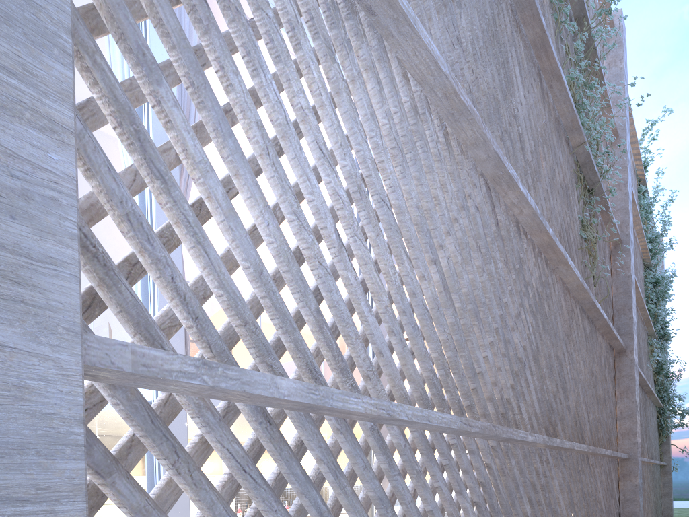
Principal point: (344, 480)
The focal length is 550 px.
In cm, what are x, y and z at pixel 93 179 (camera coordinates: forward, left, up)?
(61, 28, 33)

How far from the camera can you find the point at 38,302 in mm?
406

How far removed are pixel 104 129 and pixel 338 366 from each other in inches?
191

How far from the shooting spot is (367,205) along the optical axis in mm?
1094

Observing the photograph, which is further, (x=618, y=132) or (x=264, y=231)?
(x=618, y=132)

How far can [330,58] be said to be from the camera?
1001mm

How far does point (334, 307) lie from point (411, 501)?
45cm

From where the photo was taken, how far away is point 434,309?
1.38 meters

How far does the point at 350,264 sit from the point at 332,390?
1.13ft

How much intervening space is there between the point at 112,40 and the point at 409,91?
9.70ft

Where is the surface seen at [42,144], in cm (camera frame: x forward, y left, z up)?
(41, 23, 25)

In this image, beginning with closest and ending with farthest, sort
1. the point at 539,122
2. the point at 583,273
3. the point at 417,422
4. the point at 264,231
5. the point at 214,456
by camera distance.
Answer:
the point at 264,231 < the point at 417,422 < the point at 539,122 < the point at 583,273 < the point at 214,456

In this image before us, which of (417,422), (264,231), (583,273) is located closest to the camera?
(264,231)

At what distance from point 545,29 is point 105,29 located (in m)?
2.10

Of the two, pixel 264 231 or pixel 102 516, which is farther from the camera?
pixel 102 516

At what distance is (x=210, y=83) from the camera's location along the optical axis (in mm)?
4050

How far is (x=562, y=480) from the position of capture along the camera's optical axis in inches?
98.4

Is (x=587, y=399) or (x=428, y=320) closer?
(x=428, y=320)

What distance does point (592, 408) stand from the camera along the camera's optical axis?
326cm

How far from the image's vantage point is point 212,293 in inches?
30.3

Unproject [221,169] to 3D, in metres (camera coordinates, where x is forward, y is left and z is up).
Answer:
(5.15, 1.14, 2.90)

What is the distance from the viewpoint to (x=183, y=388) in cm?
62

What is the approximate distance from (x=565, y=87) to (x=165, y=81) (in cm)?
242
